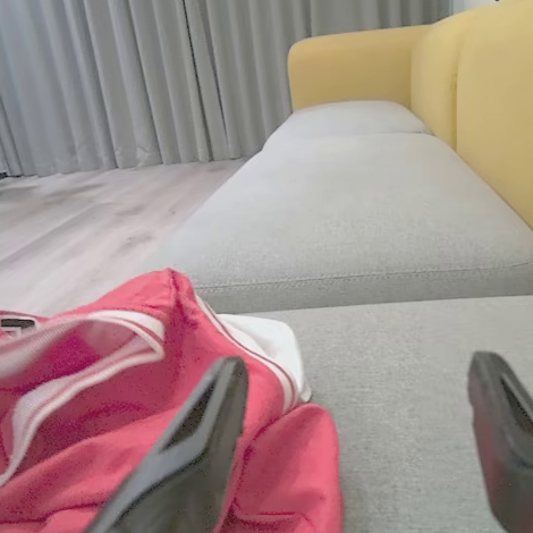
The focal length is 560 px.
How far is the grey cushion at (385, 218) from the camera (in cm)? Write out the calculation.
Actual size ≈ 49.6 cm
Opposite edges: (175, 232), (511, 211)
Apparent size = sqrt((511 - 175)^2 + (232 - 211)^2) = 337 px
Depth = focal length * actual size / apparent size = 560 * 49.6 / 337 = 82.4 cm
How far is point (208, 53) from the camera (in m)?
3.434
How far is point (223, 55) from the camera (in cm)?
343.4
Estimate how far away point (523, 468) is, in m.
0.079
